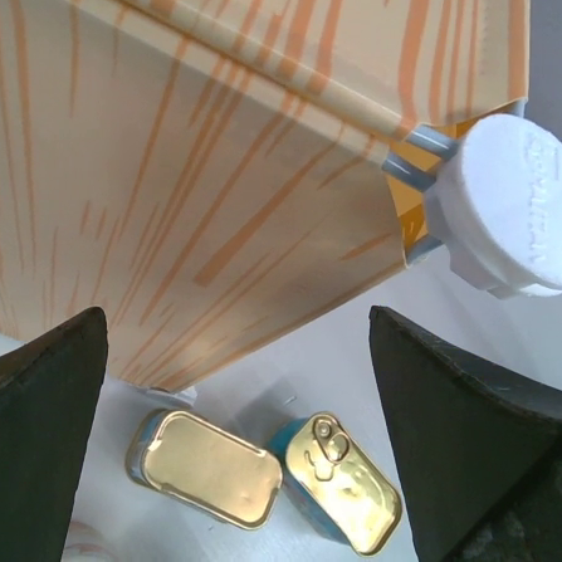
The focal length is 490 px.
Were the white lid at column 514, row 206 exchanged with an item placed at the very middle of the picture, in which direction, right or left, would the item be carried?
right
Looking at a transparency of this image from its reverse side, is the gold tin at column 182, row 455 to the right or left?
right
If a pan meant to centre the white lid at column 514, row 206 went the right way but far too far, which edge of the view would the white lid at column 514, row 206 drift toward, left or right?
left
